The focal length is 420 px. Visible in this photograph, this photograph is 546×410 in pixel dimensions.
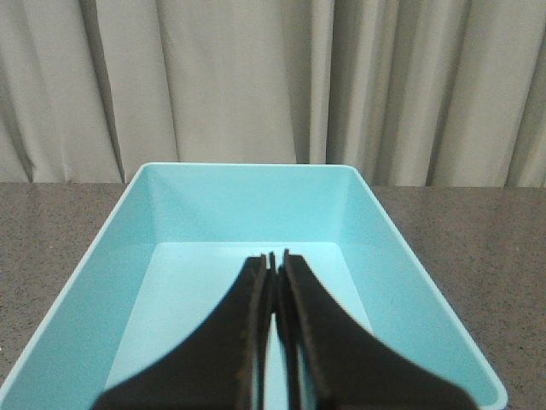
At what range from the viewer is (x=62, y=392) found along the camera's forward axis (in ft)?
0.815

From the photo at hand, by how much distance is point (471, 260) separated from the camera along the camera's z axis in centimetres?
50.1

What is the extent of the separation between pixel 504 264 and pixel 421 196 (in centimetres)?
18.7

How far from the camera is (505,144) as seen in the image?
0.674m

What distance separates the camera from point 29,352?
0.217 metres

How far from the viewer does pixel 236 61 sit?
597 millimetres

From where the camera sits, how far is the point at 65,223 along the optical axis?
0.540 meters

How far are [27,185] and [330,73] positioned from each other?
1.607ft

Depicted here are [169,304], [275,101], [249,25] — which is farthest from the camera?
[275,101]

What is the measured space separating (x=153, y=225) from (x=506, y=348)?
37.3cm

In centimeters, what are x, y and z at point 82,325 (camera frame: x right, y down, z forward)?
(-12.7, 9.2, 28.0)

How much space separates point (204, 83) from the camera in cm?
61.3

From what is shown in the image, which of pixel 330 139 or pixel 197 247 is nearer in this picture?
pixel 197 247

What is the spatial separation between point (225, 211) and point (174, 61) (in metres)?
0.252

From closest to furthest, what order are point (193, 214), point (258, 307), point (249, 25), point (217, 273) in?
point (258, 307), point (217, 273), point (193, 214), point (249, 25)

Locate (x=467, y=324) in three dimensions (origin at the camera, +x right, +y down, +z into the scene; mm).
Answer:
(182, 130, 398)

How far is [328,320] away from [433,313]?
0.719ft

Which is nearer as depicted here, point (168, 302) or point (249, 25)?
point (168, 302)

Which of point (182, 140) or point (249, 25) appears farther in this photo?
point (182, 140)

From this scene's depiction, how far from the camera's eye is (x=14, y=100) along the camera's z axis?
609 mm

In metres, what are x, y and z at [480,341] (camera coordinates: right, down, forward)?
(0.186, 0.139, 0.378)

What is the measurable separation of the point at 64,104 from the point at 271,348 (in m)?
0.454

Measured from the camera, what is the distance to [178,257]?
0.473 m
